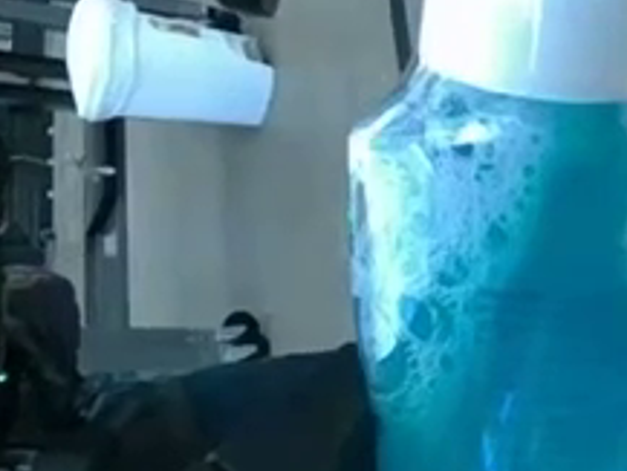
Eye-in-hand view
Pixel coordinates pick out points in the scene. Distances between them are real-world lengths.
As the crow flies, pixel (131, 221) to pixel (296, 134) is 0.77 m.
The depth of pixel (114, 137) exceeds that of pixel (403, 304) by 3.12 m.
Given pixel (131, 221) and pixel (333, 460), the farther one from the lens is pixel (131, 221).
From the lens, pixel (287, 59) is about 3.03 m away.
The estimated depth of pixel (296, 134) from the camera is 2.91 m.
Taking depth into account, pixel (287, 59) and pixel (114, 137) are 0.64 m apart.
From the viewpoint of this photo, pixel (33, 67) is 3.60 m away.
